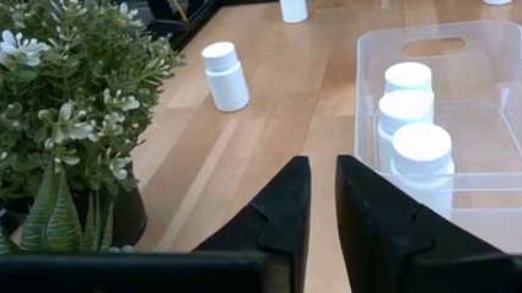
Q1. Relative to the plant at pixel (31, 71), is steering to the left a move away from or toward it?
A1. Toward.

Q2. Sweeping your eyes left to right across the picture, which one do you see second, the bottle at pixel (219, 55) or the plant?
A2. The bottle.

Q3. To make 'the bottle at pixel (219, 55) is ___ the camera than the plant' true, which would you put in the blank, farther from or closer to?
A3. Farther from.

